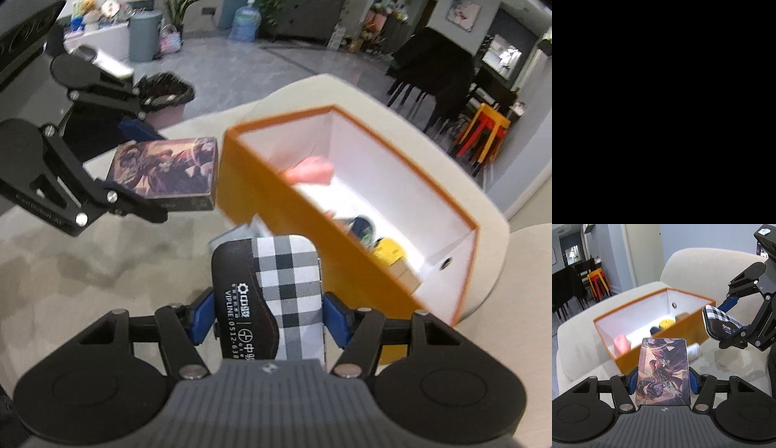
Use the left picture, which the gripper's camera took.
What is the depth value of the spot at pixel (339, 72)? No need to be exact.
Approximately 231 cm.
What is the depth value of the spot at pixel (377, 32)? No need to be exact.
Approximately 383 cm.
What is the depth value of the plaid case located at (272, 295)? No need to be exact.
Approximately 12 cm.
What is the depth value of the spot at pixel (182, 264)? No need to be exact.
Approximately 28 cm.
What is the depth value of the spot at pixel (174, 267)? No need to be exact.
Approximately 27 cm.
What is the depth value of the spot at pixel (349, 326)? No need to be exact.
Approximately 9 cm.
